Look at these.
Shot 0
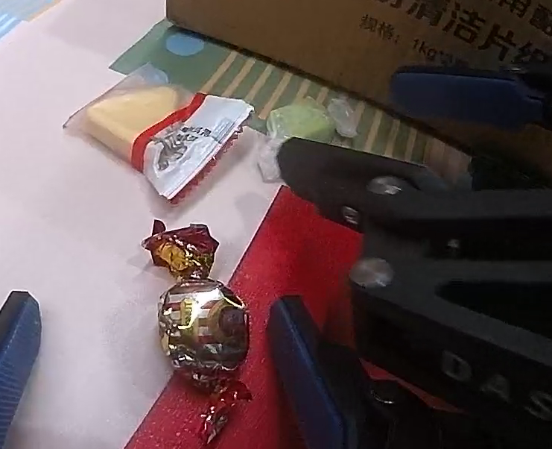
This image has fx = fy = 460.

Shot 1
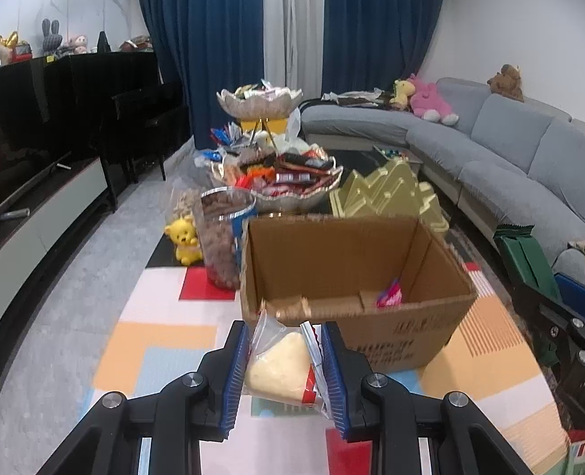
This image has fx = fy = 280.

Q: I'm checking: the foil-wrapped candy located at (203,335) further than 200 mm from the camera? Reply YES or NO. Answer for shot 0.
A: NO
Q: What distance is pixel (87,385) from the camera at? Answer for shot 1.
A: It's 607 mm away.
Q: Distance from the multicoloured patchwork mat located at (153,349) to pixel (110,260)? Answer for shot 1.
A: 1060 mm or so.
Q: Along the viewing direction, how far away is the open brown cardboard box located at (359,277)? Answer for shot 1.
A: Roughly 395 mm from the viewpoint.
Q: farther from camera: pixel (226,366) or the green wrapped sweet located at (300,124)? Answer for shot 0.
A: The green wrapped sweet located at (300,124) lies farther out.
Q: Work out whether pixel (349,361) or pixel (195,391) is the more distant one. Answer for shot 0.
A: Pixel (195,391) is deeper.
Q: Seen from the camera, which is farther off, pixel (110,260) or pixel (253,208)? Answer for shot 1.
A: Pixel (110,260) lies farther out.
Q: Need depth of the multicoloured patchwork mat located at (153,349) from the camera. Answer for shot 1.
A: That's 335 mm.
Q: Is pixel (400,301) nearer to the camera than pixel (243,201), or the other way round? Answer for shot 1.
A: The nearer one is pixel (400,301).
